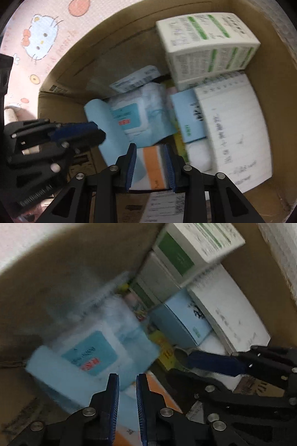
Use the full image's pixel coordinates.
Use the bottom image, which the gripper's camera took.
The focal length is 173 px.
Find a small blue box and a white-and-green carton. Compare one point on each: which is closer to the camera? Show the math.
Small blue box: pixel (184, 322), depth ~ 17.0 cm
White-and-green carton: pixel (203, 232), depth ~ 11.4 cm
Comparison: 11.4 < 17.0
Closer to the camera: white-and-green carton
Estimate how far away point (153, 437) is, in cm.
6.5
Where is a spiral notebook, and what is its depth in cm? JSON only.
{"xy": [226, 311], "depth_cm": 16.9}
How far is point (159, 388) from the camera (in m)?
0.20
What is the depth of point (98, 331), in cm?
19.3
